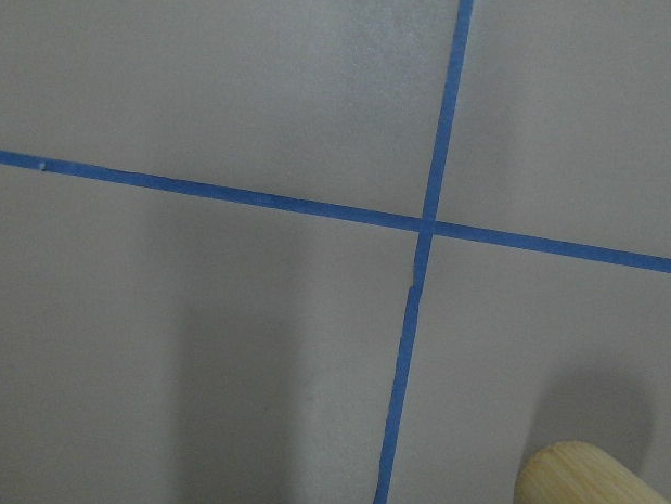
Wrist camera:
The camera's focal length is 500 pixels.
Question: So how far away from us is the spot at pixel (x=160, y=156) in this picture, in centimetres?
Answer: 37.1 cm

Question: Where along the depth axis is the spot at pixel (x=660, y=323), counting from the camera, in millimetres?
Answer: 364 mm

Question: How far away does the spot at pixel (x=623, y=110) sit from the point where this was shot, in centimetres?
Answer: 36.4 cm

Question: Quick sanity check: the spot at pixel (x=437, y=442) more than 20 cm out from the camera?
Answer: Yes

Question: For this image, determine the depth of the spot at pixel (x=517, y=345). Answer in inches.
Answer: 14.4 in

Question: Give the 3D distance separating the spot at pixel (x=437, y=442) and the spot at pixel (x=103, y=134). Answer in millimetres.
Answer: 335 mm

